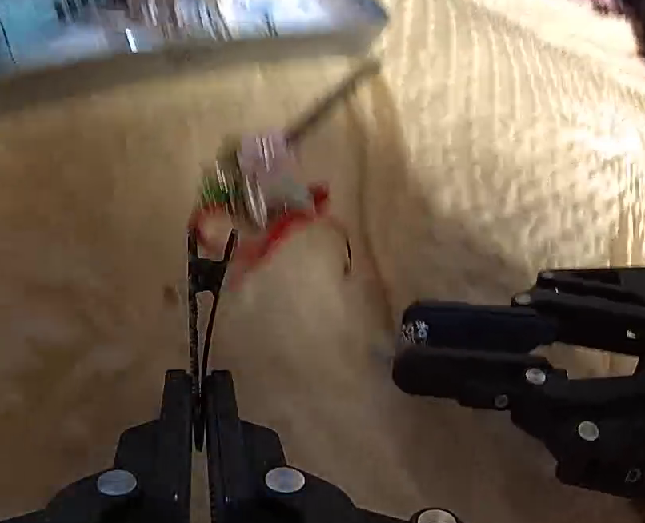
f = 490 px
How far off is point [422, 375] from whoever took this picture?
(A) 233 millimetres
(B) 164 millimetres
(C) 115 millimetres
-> (B)
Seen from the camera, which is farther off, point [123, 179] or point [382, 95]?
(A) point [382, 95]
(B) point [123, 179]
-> (A)
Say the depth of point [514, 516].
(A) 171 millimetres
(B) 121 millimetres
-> (A)
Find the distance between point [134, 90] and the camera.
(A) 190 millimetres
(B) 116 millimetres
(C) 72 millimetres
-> (A)
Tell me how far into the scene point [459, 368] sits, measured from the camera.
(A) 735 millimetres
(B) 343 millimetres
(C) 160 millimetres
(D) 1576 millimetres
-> (C)
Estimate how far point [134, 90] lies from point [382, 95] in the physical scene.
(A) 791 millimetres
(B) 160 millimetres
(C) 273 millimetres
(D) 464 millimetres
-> (B)
